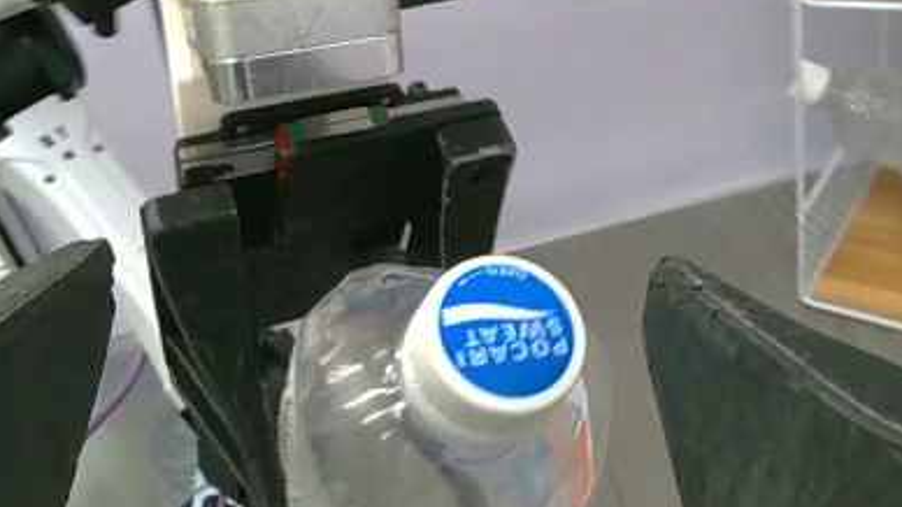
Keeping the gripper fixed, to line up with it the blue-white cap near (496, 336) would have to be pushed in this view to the left.
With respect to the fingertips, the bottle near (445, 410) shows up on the right side of the frame.
